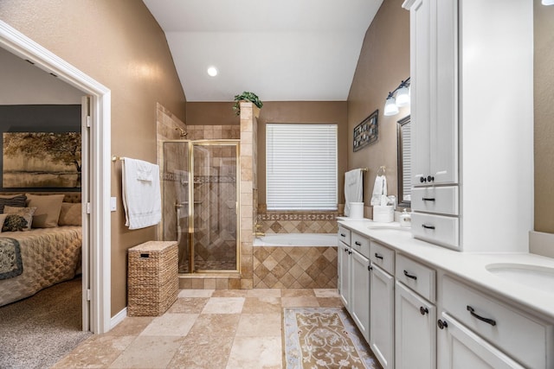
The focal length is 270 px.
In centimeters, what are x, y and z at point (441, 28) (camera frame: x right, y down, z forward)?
(86, -82, 142)

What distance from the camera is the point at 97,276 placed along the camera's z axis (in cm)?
219

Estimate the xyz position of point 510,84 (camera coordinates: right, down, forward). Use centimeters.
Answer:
(110, -48, 128)

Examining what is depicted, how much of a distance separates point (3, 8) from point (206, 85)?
9.16 feet

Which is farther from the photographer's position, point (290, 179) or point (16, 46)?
point (290, 179)

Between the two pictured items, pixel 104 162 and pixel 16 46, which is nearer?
pixel 16 46

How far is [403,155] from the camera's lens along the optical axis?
243cm

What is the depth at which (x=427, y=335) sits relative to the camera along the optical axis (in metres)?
1.16

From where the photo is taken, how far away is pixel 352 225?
2.41 metres

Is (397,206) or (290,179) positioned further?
(290,179)

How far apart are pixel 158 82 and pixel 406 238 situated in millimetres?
3146

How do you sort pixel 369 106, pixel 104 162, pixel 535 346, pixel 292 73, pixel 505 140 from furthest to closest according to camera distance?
pixel 292 73 → pixel 369 106 → pixel 104 162 → pixel 505 140 → pixel 535 346

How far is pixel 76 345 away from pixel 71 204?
98.4 inches

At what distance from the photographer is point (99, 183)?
7.17 feet

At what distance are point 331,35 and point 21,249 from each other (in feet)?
14.0

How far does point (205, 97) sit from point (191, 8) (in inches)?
54.4

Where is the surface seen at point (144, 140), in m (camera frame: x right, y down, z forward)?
(-1.43, -0.48, 2.94)

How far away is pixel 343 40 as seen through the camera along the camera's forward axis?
3.54 m

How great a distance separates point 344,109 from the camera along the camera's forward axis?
14.5ft

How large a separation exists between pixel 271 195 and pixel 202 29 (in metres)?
2.50

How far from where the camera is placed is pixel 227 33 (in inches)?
137

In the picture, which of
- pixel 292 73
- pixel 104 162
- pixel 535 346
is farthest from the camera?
pixel 292 73

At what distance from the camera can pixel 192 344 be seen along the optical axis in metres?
2.06
